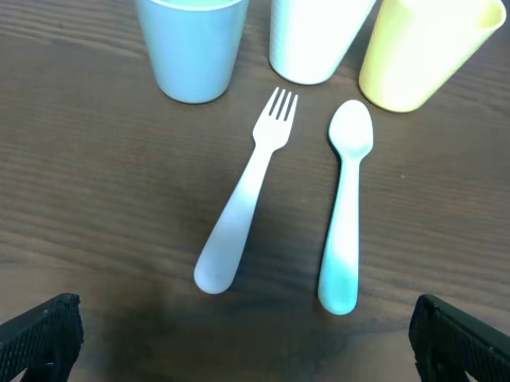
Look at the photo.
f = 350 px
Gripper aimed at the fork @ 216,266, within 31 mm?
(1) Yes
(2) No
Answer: (2) No
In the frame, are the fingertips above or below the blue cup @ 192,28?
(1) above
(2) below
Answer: (2) below
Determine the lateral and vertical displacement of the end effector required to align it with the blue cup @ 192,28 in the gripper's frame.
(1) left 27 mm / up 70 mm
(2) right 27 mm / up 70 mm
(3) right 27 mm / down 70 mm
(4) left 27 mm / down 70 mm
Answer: (1) left 27 mm / up 70 mm
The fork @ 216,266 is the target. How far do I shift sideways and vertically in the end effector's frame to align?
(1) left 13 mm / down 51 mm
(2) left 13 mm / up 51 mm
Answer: (1) left 13 mm / down 51 mm
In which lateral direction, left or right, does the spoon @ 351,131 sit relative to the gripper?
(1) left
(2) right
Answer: (2) right
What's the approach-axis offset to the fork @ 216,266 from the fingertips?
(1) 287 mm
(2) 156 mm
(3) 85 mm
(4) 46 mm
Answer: (3) 85 mm
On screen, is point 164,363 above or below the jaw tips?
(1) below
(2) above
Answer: (1) below
